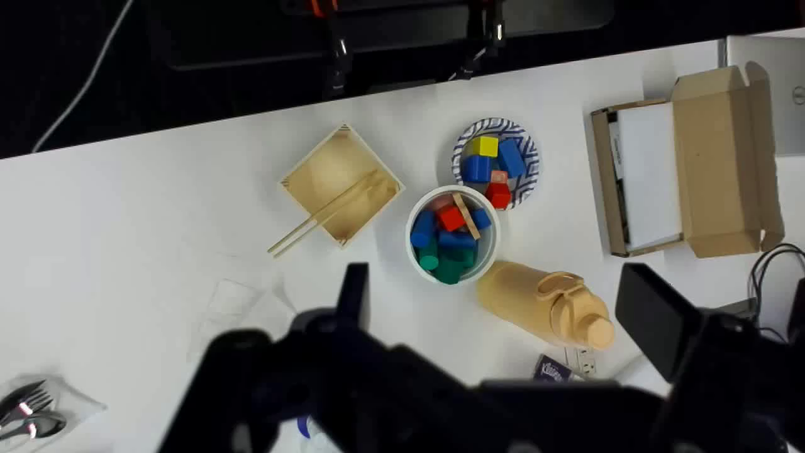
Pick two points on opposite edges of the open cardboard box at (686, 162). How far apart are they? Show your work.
Actual size ≈ 31.3 cm
Opposite edges: (677, 80), (698, 256)
Apparent size = √((698 − 677)² + (256 − 80)²) = 177 px
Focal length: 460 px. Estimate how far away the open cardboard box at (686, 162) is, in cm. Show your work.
Depth = focal length × actual size ÷ apparent size = 460 × 31.3 ÷ 177 = 81.3 cm
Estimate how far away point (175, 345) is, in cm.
66.5
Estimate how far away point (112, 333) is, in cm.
64.4
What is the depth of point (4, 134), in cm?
123.7
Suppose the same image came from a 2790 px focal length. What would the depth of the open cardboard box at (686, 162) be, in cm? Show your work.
Depth = focal length × actual size ÷ apparent size = 2790 × 31.3 ÷ 177 = 493.4 cm
